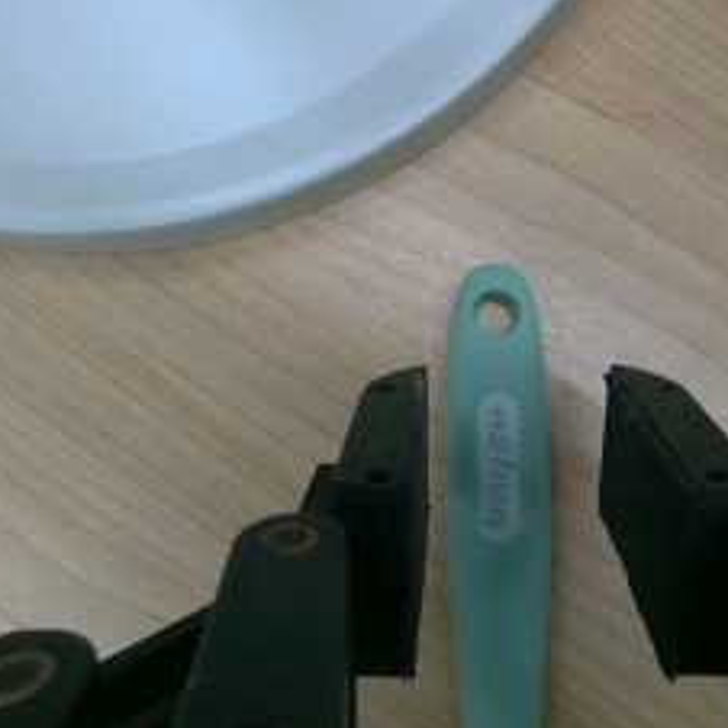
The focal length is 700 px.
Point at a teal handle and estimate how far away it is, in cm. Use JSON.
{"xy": [497, 388], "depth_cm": 11.8}
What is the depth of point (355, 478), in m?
0.073
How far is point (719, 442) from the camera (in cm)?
8.0
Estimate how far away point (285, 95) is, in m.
0.118
